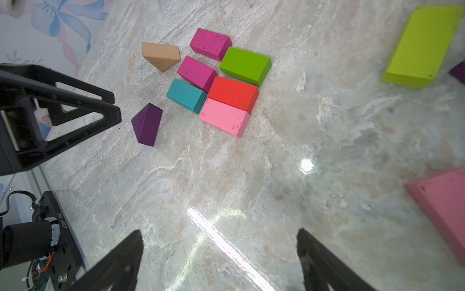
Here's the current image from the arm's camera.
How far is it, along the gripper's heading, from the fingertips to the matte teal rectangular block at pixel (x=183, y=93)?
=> Approx. 17.9 cm.
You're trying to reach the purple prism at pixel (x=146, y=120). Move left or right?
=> Left.
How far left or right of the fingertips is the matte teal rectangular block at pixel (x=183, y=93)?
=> 5.9 cm to the left.
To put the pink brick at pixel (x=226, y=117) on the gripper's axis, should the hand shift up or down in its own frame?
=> Up.
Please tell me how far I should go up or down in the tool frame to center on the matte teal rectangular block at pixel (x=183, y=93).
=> 4.5 cm up.
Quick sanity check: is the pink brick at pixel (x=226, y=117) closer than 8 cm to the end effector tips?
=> No.
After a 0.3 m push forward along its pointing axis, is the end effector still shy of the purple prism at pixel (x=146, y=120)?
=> No.
